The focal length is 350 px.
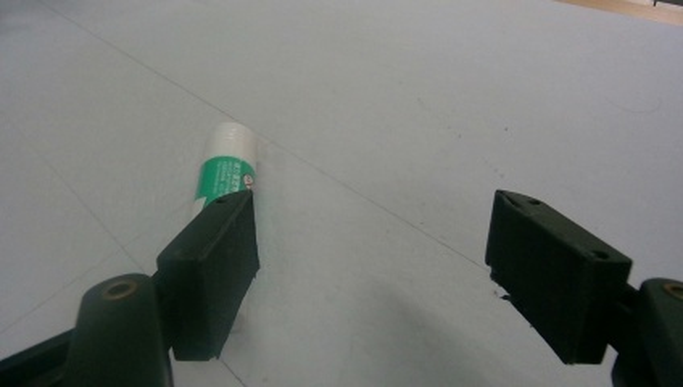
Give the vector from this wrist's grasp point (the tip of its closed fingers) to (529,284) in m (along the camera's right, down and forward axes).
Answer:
(0.036, 0.015, -0.030)

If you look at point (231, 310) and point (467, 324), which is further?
point (467, 324)

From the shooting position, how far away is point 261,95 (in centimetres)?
23.6

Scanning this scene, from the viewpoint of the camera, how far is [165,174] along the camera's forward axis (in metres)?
0.19

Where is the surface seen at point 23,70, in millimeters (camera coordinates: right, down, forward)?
(-242, -94, 266)

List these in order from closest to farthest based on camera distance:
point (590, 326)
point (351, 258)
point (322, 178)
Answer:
point (590, 326)
point (351, 258)
point (322, 178)

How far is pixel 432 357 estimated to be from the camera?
0.414 feet

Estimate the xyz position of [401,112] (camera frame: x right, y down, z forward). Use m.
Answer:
(0.038, -0.051, 0.220)

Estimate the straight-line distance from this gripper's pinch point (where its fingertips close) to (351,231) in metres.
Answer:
0.05

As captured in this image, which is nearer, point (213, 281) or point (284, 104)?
point (213, 281)

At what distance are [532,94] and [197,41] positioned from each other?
0.26m

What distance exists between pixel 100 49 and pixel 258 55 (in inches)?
5.32

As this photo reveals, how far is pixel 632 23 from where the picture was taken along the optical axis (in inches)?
11.55

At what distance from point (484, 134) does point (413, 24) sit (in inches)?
5.81

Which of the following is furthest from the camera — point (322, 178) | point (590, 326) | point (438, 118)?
point (438, 118)

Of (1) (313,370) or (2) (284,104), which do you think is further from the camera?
(2) (284,104)

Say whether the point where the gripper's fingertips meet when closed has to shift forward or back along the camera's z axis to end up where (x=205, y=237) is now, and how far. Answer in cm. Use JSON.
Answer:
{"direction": "back", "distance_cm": 3.9}

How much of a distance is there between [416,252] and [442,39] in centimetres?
20.2

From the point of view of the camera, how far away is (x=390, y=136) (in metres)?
0.20

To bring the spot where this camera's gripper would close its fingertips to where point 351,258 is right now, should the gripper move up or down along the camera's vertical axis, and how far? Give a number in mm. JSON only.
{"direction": "down", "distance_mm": 22}

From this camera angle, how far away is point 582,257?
0.07 m

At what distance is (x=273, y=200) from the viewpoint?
0.17 meters

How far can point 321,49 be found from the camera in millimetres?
276

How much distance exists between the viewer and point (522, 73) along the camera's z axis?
0.25 m

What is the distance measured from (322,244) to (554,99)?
183 millimetres

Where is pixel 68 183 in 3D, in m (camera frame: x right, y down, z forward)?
(-0.147, -0.005, 0.187)

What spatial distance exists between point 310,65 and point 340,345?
201 mm
